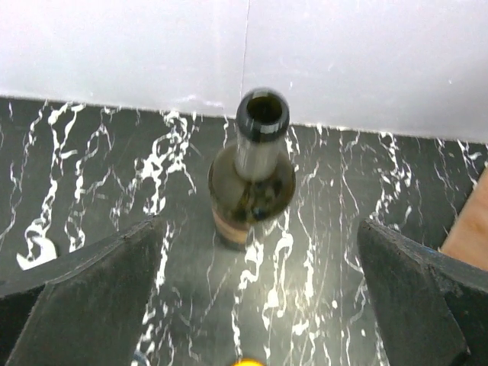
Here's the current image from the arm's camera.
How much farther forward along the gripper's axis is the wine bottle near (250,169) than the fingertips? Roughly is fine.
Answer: About 7 cm along the axis.
